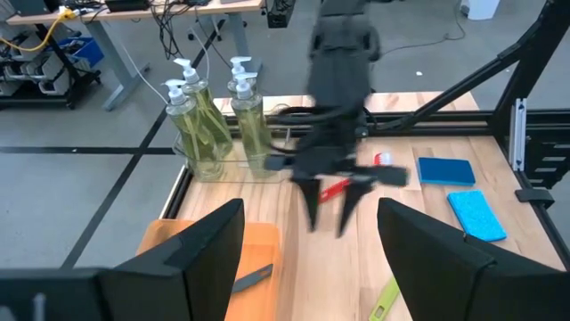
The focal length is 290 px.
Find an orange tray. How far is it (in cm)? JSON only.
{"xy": [252, 307], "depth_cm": 48.9}
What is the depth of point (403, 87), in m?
2.28
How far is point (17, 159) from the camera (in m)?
2.17
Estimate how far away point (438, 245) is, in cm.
7.1
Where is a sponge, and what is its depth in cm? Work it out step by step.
Position in the image: (442, 170)
Endpoints: (419, 170), (473, 173)
Size in pixels = sqrt((473 - 419)^2 + (173 - 170)^2) = 54 px
Physical size ≈ 10.9 cm
Distance from the camera = focal length * physical size / size in pixels = 290 * 10.9 / 54 = 58.5 cm
